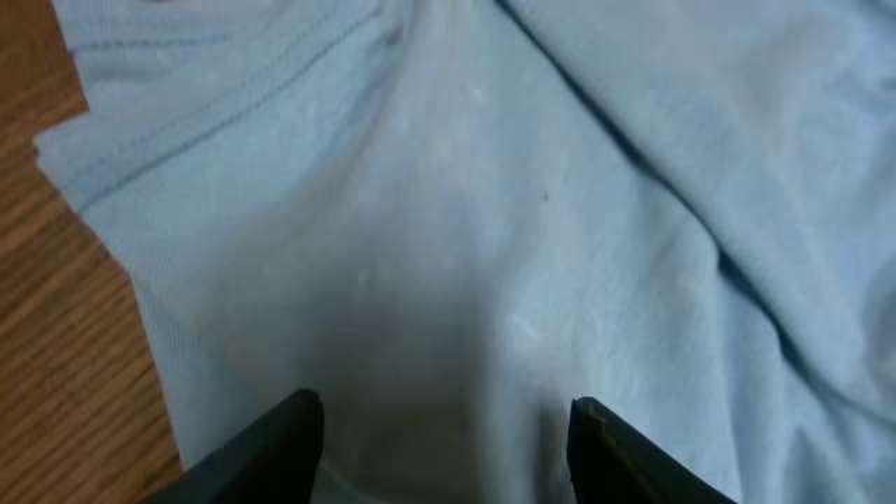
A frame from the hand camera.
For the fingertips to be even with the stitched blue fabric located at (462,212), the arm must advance 5.9 cm.
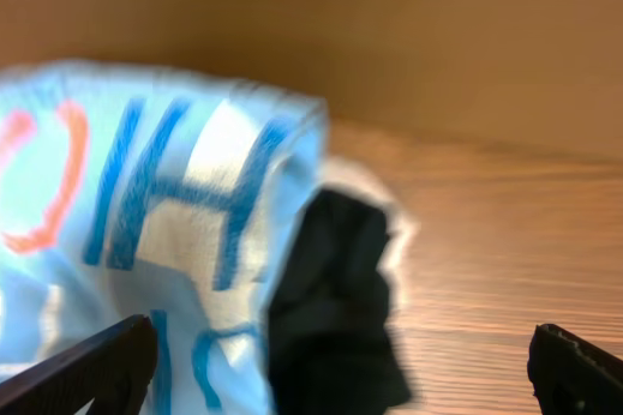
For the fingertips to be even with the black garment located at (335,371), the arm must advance 5.5 cm.
